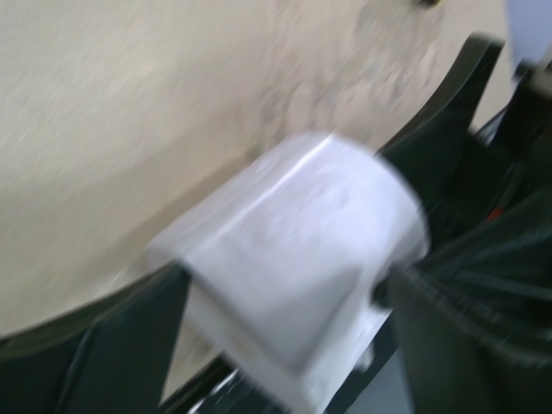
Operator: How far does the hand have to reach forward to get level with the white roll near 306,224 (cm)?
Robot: 1.8
